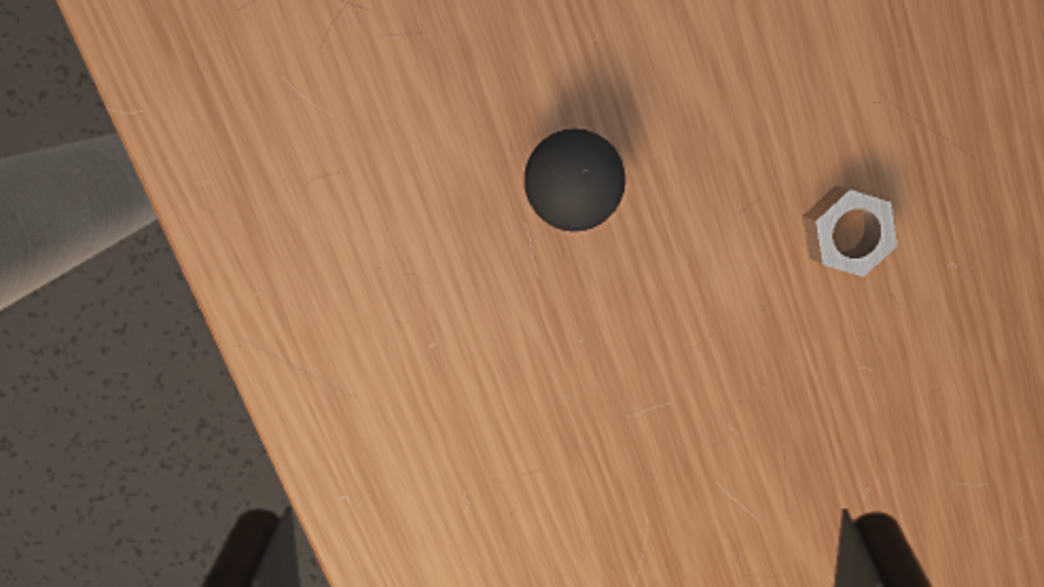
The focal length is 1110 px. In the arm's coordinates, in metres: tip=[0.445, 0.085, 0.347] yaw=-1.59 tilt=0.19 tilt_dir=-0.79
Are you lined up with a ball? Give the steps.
Ball: pixel (574, 179)
Spot straight below the gripper: (471, 250)
Offset right in the image: about 0.037 m
Offset up in the image: about 0.032 m
Image right, in the arm's axes = (cos(yaw), sin(yaw)) = (cos(-1.59), sin(-1.59)) = (-0.019, -1.000)
Image up, in the arm's axes = (-sin(yaw), cos(yaw)) = (1.000, -0.019)
Move = offset right * image right + offset up * image up = 0.037 * (-0.019, -1.000) + 0.032 * (1.000, -0.019) = (0.031, -0.038) m
New position = tip + move = (0.445, 0.085) + (0.031, -0.038) = (0.476, 0.047) m
Length of the move = sqrt(0.031^2 + (-0.038)^2) = 0.049 m
Lined up (within 0.02 m)? 0.049 >= 0.02, so no
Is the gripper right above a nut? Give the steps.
Nut: pixel (869, 244)
Spot straight below the gripper: (471, 250)
Offset right in the image: about 0.165 m
Offset up in the image: about 0.000 m
Image right, in the arm's axes = (cos(yaw), sin(yaw)) = (cos(-1.59), sin(-1.59)) = (-0.019, -1.000)
Image up, in the arm's axes = (-sin(yaw), cos(yaw)) = (1.000, -0.019)
Move = offset right * image right + offset up * image up = 0.165 * (-0.019, -1.000) + 0.000 * (1.000, -0.019) = (-0.003, -0.165) m
New position = tip + move = (0.445, 0.085) + (-0.003, -0.165) = (0.442, -0.080) m
Length of the move = sqrt((-0.003)^2 + (-0.165)^2) = 0.165 m
Lined up (within 0.02 m)? 0.165 >= 0.02, so no
